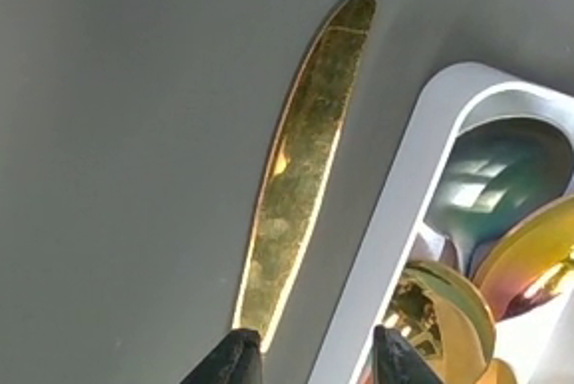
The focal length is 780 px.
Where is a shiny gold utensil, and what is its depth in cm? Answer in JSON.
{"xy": [304, 146], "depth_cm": 24.2}
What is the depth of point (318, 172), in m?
0.246
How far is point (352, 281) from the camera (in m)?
0.258
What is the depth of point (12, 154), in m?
0.230
